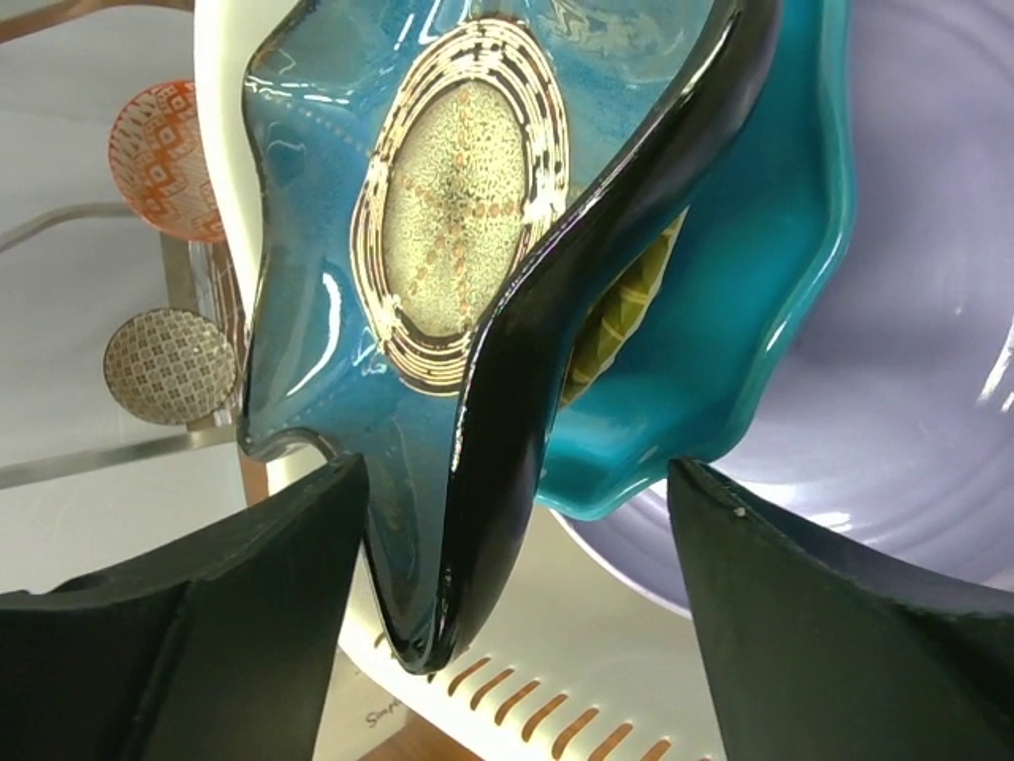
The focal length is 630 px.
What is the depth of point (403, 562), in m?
0.145
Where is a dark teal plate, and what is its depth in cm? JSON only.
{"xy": [745, 317], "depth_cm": 14.7}
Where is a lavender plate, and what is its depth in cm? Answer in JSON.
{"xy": [935, 302], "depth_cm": 15.2}
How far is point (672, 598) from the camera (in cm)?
19.5
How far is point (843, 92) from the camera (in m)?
0.120
